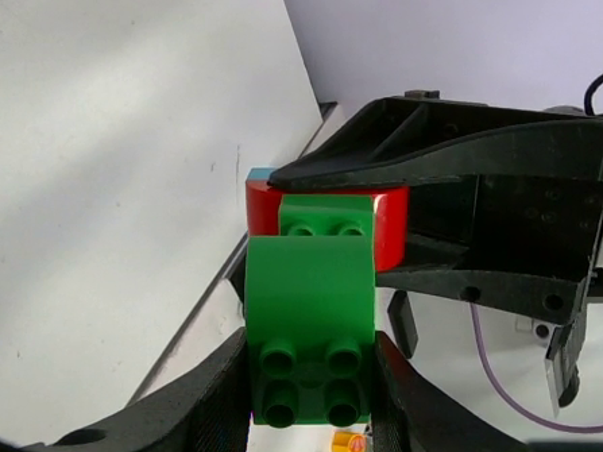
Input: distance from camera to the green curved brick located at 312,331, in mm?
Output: I'd say 126 mm.
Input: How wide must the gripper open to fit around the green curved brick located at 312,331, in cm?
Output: About 3.1 cm, judging by the image.
